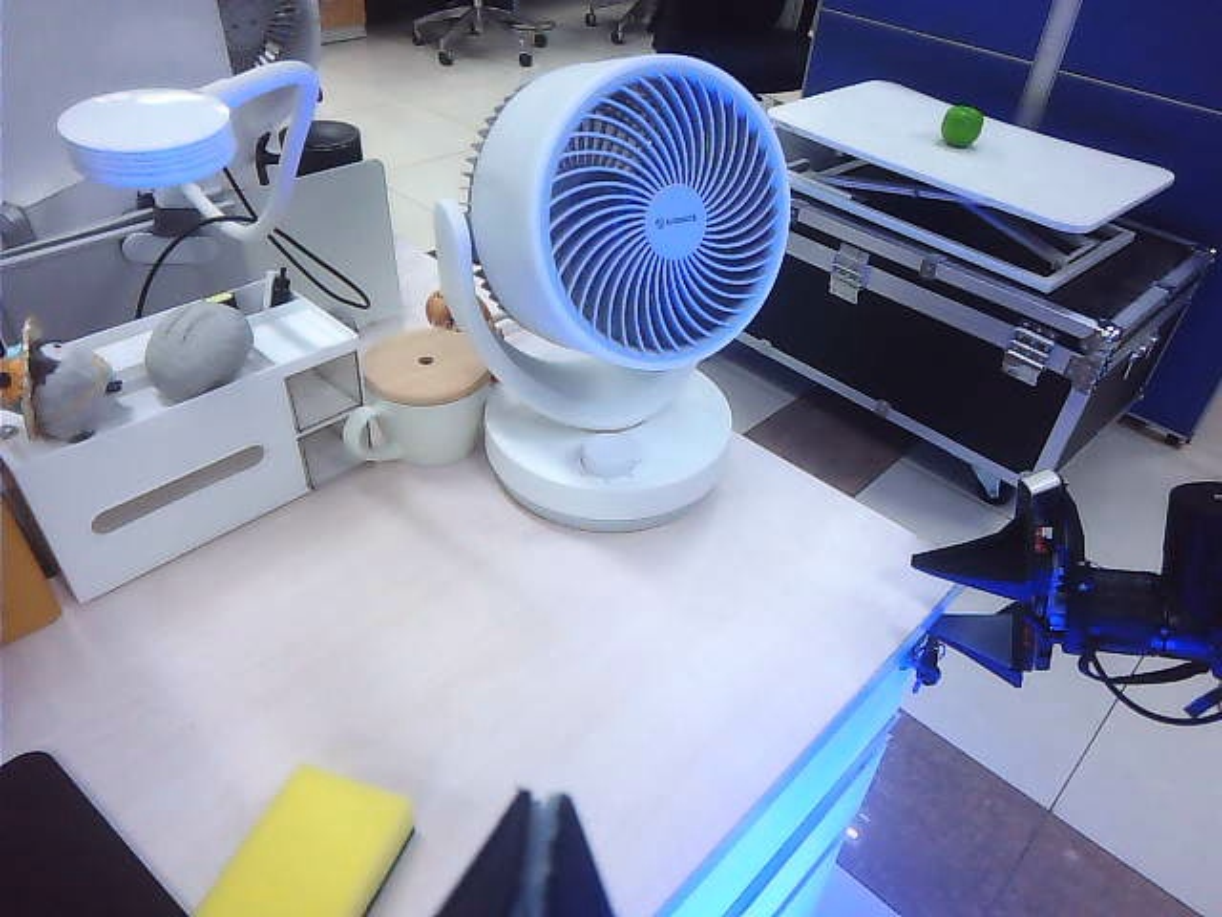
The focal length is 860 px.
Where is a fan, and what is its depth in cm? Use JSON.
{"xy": [625, 218], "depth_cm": 54.3}
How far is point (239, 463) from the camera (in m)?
0.631
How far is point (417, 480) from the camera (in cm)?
71.2
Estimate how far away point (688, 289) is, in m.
0.581
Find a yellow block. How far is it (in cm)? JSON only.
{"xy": [329, 839], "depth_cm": 44.4}
